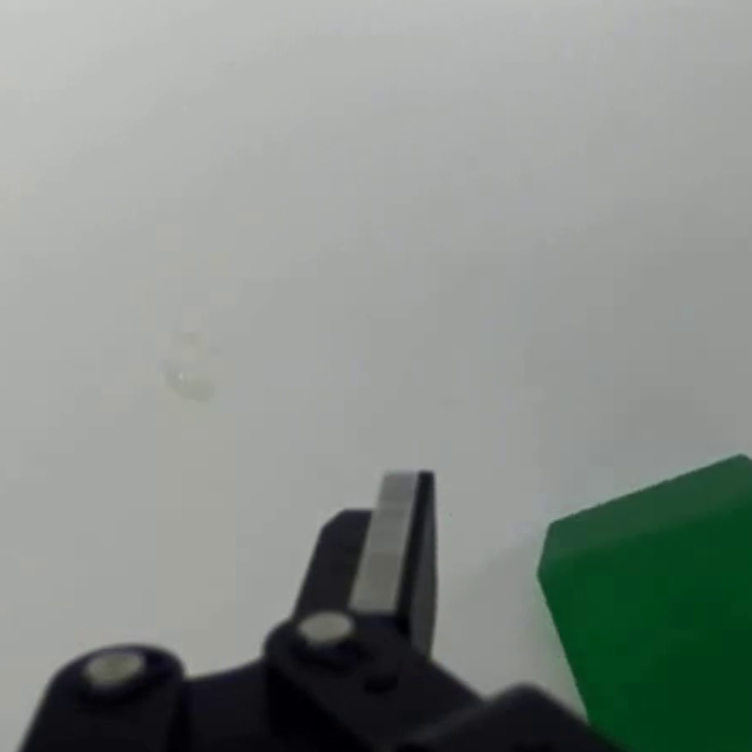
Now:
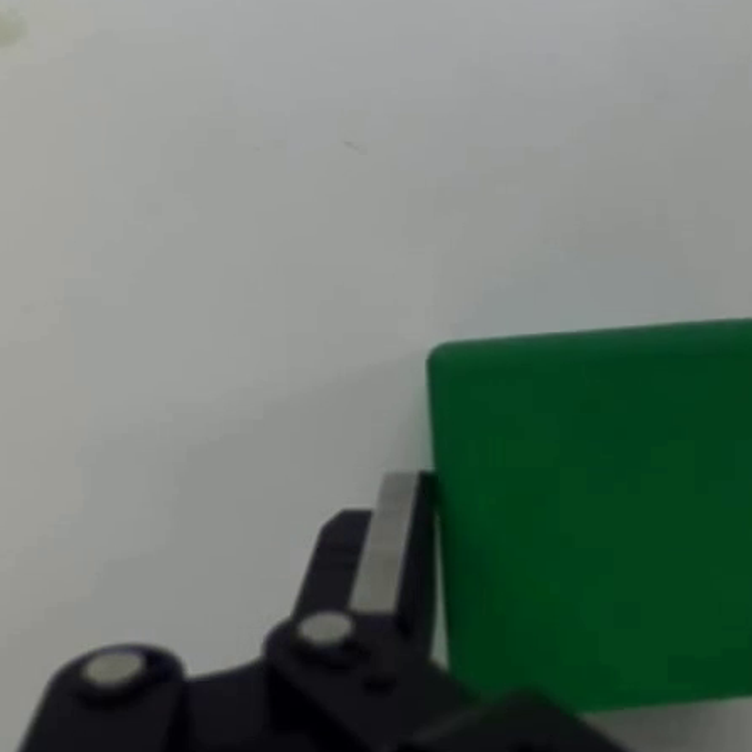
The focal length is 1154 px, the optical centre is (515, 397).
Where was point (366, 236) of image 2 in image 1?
[481, 465]
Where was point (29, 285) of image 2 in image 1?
[264, 559]
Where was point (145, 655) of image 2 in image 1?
on the gripper
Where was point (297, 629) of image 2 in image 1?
on the gripper
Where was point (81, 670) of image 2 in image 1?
on the gripper
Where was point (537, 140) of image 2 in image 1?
[582, 365]
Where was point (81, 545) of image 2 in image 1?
hidden
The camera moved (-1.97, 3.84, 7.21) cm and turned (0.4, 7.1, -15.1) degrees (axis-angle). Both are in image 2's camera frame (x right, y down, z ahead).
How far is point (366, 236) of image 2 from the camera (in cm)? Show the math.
Same point in image 1: (481, 465)
Lens distortion: small
With the camera's turn undone = (481, 465) rotated by (-0.4, -7.1, 15.1) degrees = (320, 444)
Parallax in y = 444 − 236 = 208 px
Pixels from centre = 444 − 397 = 47 px
Depth = (focal length × move down − pixels from centre × move ahead) ÷ parallax = (1154 × 3.84 − 47 × 7.21) ÷ 208 = (4431.36 − 338.87) ÷ 208 = 4092.49 ÷ 208 = 19.7 cm
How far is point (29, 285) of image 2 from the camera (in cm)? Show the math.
Same point in image 1: (264, 559)
Lens distortion: small
With the camera's turn undone = (264, 559) rotated by (-0.4, -7.1, 15.1) degrees = (74, 480)
Parallax in y = 480 − 285 = 195 px
Pixels from centre = 480 − 397 = 83 px
Depth = (focal length × move down − pixels from centre × move ahead) ÷ parallax = (1154 × 3.84 − 83 × 7.21) ÷ 195 = (4431.36 − 598.43) ÷ 195 = 3832.93 ÷ 195 = 19.7 cm
